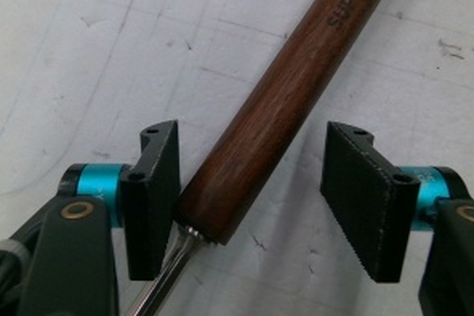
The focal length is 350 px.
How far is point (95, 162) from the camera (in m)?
0.114
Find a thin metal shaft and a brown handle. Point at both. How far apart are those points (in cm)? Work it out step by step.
Thin metal shaft: pixel (143, 311), depth ~ 8.6 cm
Brown handle: pixel (224, 186), depth ~ 9.2 cm
Offset across the image ~ 3.7 cm
Depth offset = 9.2 - 8.6 = 0.6 cm
Total distance = sqrt(offset across the image**2 + depth offset**2) = sqrt(3.7**2 + 0.6**2) = 3.7 cm
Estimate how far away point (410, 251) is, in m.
0.094
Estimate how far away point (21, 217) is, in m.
0.110
